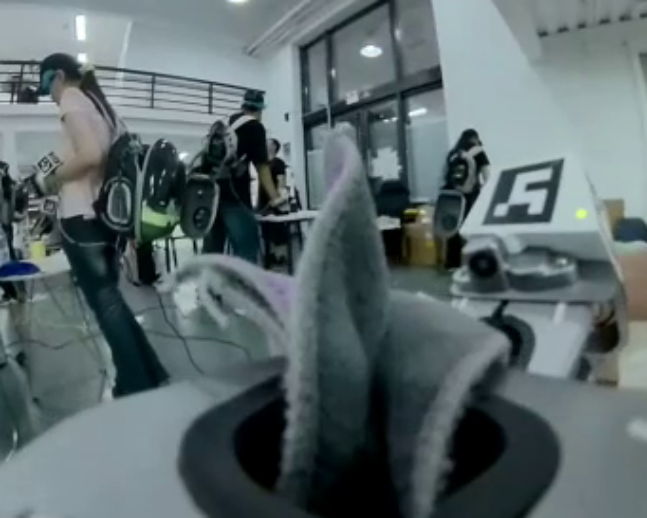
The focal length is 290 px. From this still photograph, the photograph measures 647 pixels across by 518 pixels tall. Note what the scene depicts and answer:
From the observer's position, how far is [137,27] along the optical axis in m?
4.19

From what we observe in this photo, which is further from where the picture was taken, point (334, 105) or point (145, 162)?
point (334, 105)

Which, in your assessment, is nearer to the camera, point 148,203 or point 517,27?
point 148,203

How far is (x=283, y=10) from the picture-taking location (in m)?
4.75

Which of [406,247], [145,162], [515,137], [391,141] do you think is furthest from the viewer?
[391,141]

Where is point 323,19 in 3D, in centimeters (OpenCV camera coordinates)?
(-10.0, -460.9, 439.4)

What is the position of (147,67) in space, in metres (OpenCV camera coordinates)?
(-3.673, -3.656, 4.524)

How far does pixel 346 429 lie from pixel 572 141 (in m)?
3.82

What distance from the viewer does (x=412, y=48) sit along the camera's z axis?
3763 mm

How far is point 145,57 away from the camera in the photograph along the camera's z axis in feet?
14.62

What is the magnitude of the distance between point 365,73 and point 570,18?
3617 mm

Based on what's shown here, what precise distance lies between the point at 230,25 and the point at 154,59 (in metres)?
1.99

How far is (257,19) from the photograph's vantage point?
5286 millimetres

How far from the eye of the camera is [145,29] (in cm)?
429.0

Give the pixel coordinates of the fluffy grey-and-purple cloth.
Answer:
[357,331]

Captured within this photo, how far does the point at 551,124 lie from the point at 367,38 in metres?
3.73

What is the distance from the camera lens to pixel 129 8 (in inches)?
149.96

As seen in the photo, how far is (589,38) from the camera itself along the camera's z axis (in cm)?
176.7
